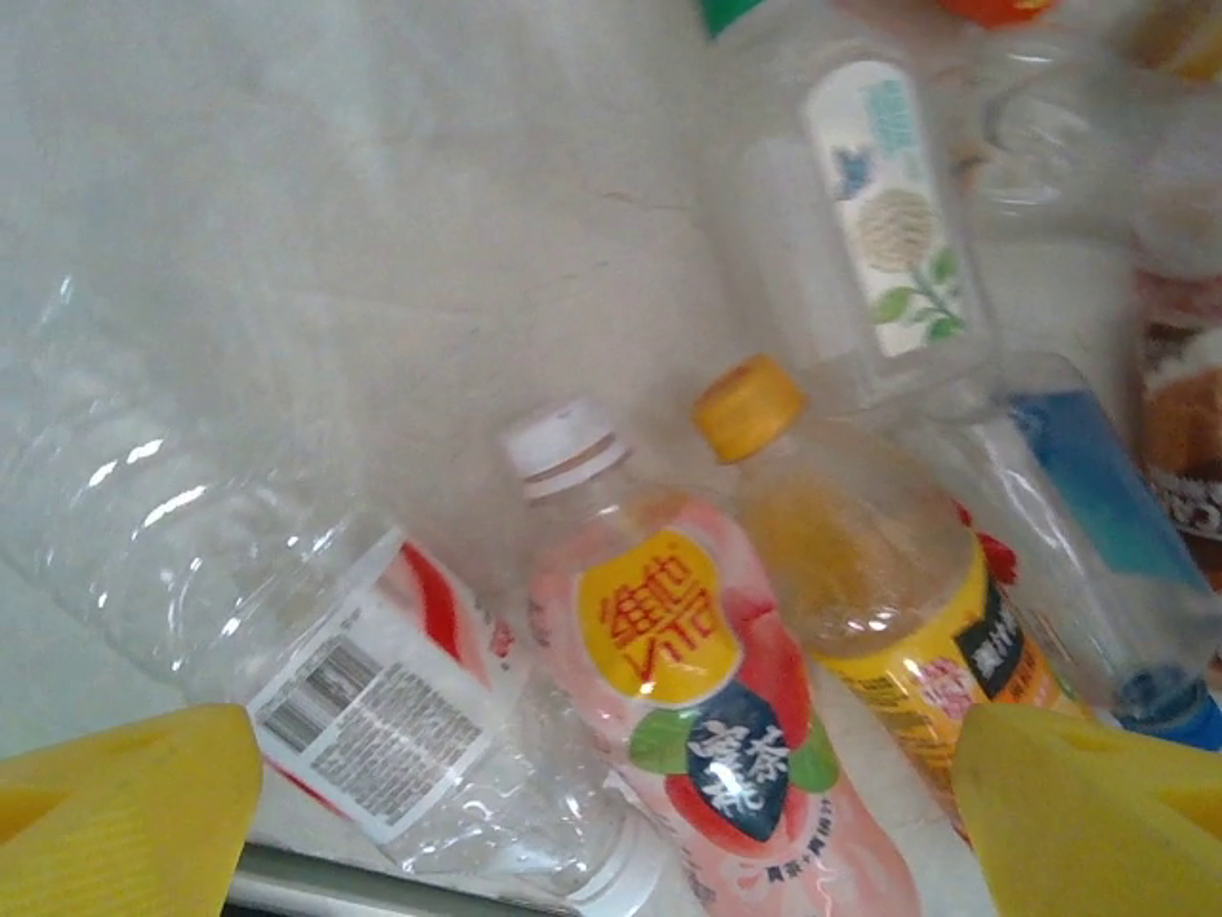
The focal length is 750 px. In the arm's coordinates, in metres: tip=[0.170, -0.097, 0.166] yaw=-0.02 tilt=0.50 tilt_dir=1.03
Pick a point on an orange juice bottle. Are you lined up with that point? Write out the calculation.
Orange juice bottle: at (879, 593)
Where the gripper would land: (478, 560)
Gap right in the image ≈ 0.105 m
Gap up in the image ≈ -0.006 m
Image right, in the arm's axes = (cos(yaw), sin(yaw)) = (cos(-0.02), sin(-0.02)) = (1.000, -0.020)
Image up, in the arm's axes = (-sin(yaw), cos(yaw)) = (0.020, 1.000)
Move = gap right × image right + gap up × image up = 0.105 × (1.000, -0.020) + (-0.006) × (0.020, 1.000) = (0.105, -0.008) m
New position = tip + move = (0.170, -0.097) + (0.105, -0.008) = (0.275, -0.105) m
Distance to move = √(0.105² + (-0.008)²) = 0.105 m
Lined up (within 0.02 m)? 0.105 ≥ 0.02, so no
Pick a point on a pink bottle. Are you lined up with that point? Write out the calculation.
Pink bottle: at (697, 707)
Where the gripper would land: (478, 560)
Gap right in the image ≈ 0.047 m
Gap up in the image ≈ -0.028 m
Image right, in the arm's axes = (cos(yaw), sin(yaw)) = (cos(-0.02), sin(-0.02)) = (1.000, -0.020)
Image up, in the arm's axes = (-sin(yaw), cos(yaw)) = (0.020, 1.000)
Move = gap right × image right + gap up × image up = 0.047 × (1.000, -0.020) + (-0.028) × (0.020, 1.000) = (0.046, -0.029) m
New position = tip + move = (0.170, -0.097) + (0.046, -0.029) = (0.216, -0.126) m
Distance to move = √(0.046² + (-0.029)²) = 0.054 m
Lined up (within 0.02 m)? 0.054 ≥ 0.02, so no
